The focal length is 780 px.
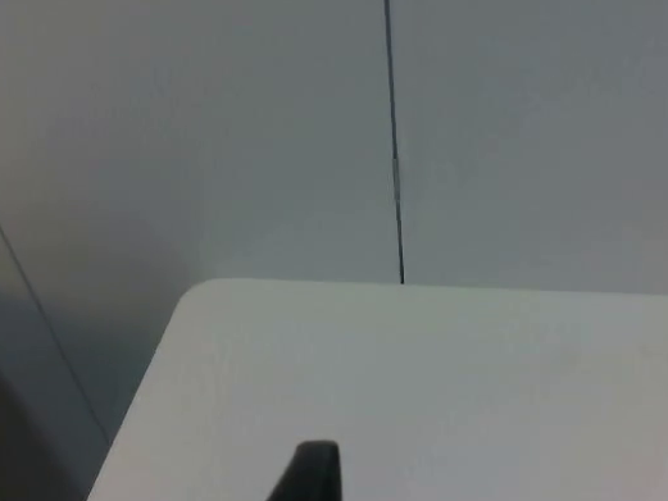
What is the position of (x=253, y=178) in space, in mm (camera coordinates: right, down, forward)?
(-70, -63, 691)

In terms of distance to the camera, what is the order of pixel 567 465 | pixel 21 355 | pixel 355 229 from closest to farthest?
1. pixel 567 465
2. pixel 355 229
3. pixel 21 355

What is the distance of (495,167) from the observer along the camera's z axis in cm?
64.2

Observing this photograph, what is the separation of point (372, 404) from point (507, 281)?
187mm

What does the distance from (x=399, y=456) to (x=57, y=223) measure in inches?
16.00

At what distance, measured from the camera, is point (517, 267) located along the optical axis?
710 millimetres

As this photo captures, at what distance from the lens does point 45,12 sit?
2.029 ft

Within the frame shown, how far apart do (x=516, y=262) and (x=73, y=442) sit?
0.642 m

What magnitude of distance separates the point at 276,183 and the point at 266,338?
137mm

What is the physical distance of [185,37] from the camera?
2.007 ft

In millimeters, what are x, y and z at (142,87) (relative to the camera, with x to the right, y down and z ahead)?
(-154, -131, 648)

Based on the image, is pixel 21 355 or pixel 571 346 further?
pixel 21 355

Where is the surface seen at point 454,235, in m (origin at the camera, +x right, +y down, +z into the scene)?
(0.107, -0.014, 0.697)

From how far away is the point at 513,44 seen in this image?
1.866 feet

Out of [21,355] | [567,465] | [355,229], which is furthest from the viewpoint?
[21,355]

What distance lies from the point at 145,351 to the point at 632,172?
544mm

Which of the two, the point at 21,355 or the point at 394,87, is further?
the point at 21,355

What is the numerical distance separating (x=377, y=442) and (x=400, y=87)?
272 millimetres

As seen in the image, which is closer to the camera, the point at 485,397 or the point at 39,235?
the point at 485,397

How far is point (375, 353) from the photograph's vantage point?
26.45 inches

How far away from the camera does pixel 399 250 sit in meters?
0.720

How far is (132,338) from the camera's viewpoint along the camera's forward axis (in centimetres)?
87.0

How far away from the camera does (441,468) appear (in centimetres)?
57.1
